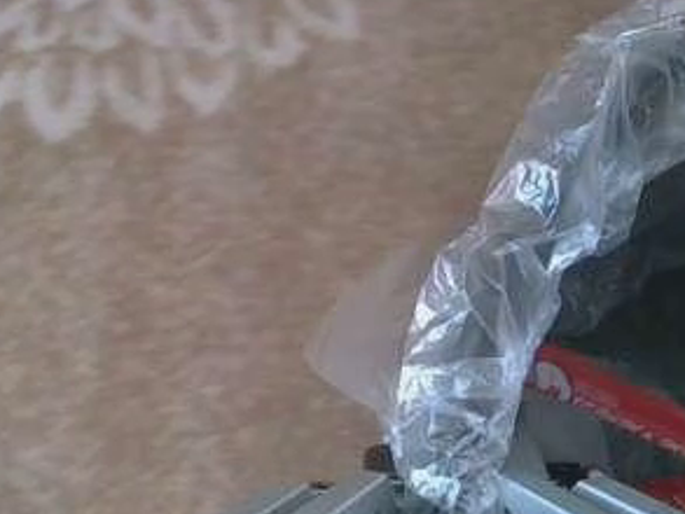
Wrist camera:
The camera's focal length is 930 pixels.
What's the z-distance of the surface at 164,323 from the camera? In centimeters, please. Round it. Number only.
48

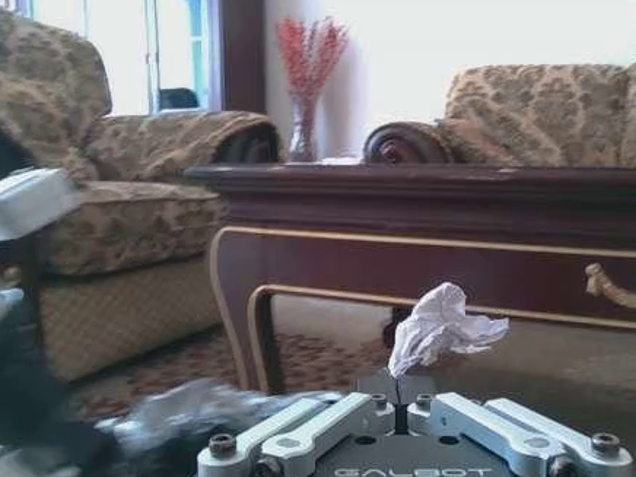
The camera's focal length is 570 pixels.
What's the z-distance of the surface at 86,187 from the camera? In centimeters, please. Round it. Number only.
128

